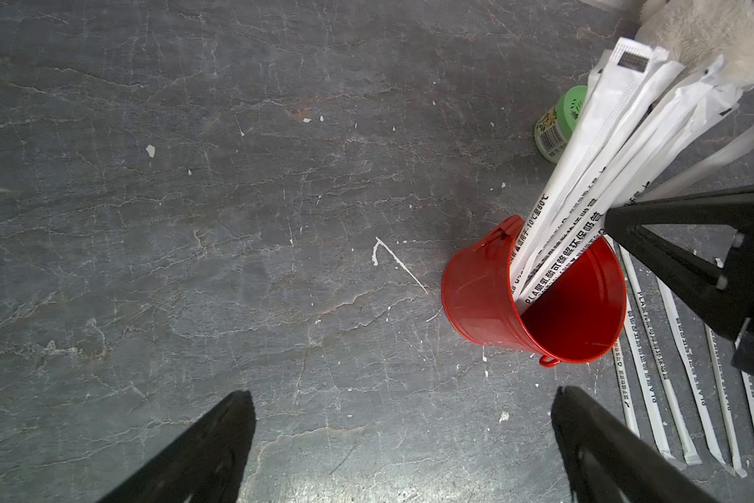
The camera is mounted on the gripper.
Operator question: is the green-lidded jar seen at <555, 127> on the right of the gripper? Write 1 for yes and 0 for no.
1
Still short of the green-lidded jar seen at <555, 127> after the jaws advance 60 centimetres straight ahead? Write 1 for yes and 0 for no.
0
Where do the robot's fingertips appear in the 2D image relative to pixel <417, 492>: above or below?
above
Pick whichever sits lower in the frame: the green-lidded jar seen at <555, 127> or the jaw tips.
the jaw tips
